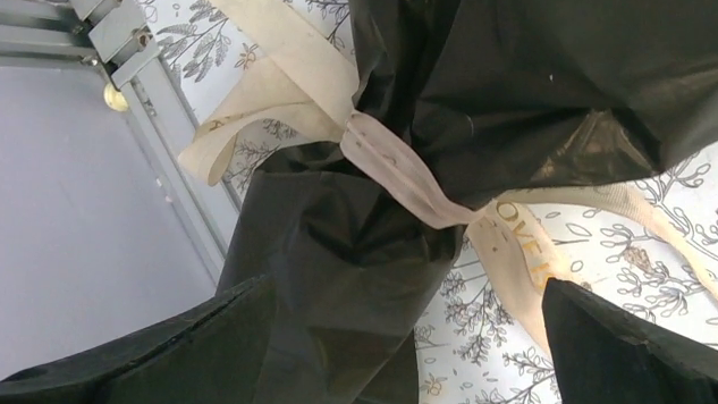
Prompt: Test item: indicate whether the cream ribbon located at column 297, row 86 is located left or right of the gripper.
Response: Left

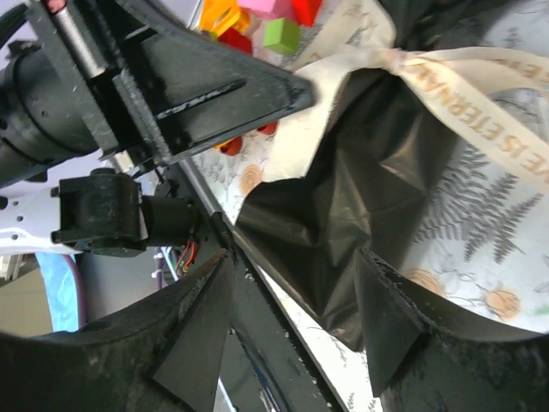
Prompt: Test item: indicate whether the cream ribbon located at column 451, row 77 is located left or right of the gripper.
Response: Right

